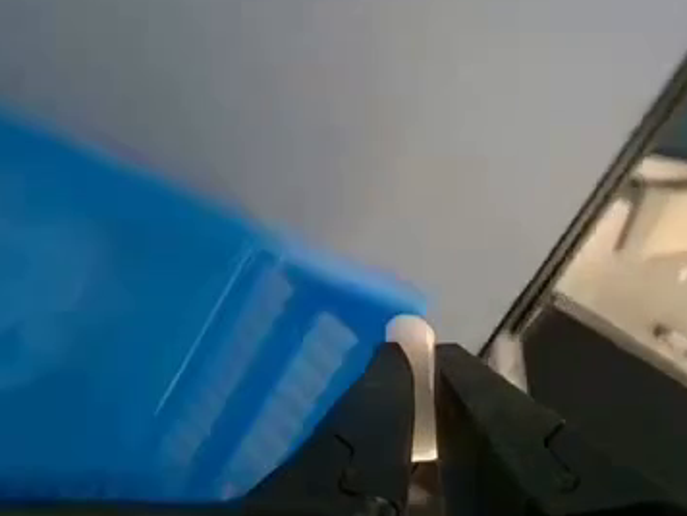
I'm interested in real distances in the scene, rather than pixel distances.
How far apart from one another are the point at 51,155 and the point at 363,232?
0.355ft

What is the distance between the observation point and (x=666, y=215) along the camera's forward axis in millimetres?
642

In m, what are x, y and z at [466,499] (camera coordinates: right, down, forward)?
(0.015, 0.029, 0.075)

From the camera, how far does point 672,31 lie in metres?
0.270

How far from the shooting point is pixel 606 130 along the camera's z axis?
27.9 cm

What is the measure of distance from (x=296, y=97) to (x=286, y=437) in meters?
0.098

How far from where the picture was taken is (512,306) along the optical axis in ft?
1.013

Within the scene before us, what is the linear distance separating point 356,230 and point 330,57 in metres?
0.063

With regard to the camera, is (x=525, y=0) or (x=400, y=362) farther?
(x=525, y=0)

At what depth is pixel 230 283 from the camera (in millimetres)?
185

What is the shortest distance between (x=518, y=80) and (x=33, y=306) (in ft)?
0.572

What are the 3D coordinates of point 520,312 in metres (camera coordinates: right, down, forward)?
(0.086, 0.026, 0.304)

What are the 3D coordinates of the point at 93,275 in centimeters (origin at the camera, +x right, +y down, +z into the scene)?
(-6.4, 0.5, 16.0)

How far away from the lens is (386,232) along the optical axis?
226 mm

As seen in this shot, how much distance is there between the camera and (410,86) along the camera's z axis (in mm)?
196

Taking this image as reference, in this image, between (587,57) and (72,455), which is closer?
(72,455)

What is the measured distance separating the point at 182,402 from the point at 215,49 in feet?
0.350

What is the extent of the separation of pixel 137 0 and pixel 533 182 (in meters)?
0.183

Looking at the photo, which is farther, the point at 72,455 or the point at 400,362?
the point at 72,455

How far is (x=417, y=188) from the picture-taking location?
223 millimetres

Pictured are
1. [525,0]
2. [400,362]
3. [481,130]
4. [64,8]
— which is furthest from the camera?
[481,130]

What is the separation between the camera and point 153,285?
17.1 cm

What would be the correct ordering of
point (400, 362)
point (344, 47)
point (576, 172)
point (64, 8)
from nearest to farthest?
point (400, 362) → point (64, 8) → point (344, 47) → point (576, 172)
